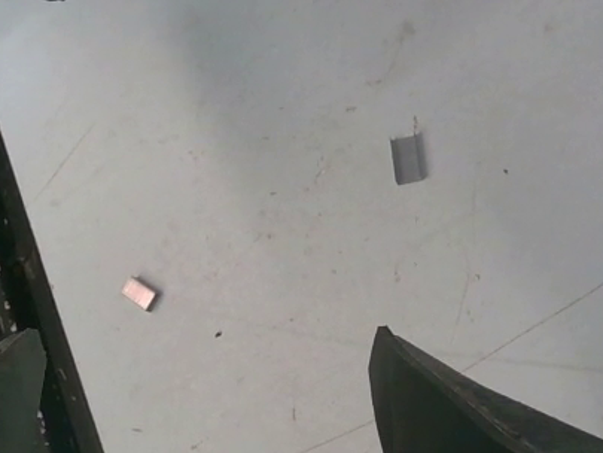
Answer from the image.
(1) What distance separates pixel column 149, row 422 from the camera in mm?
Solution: About 349 millimeters.
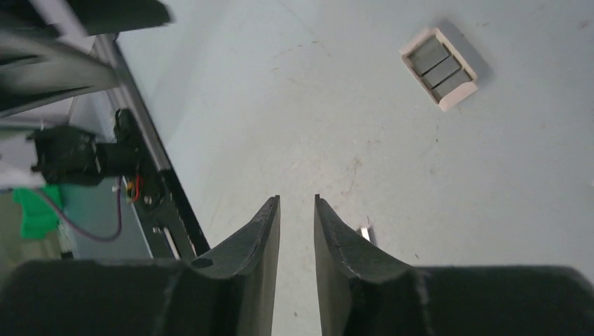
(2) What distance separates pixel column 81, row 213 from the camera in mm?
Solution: About 744 millimeters.
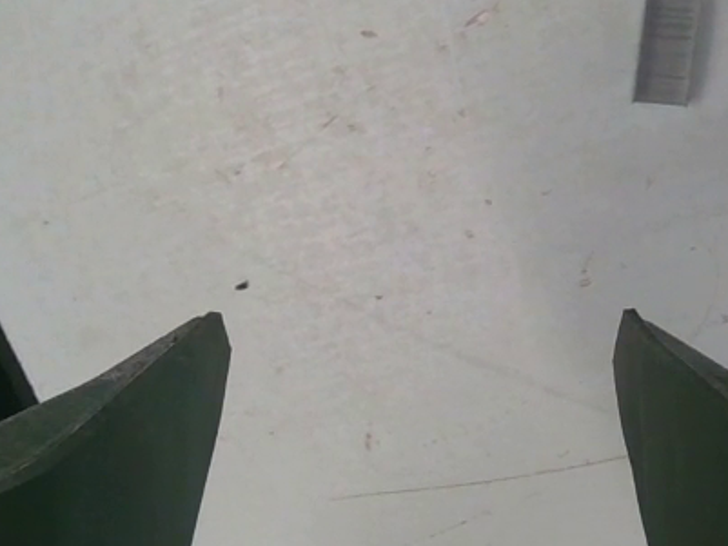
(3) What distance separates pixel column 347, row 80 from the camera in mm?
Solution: About 209 millimeters.
